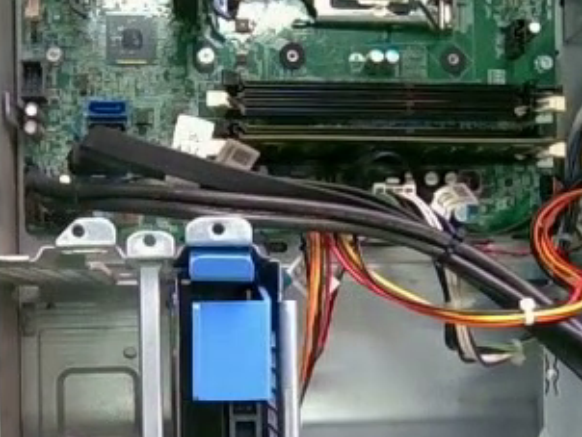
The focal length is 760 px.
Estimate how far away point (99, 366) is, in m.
0.35
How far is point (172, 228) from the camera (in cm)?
33.9
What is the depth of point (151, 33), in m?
0.34
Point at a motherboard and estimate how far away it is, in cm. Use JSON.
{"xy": [307, 16], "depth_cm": 34.5}
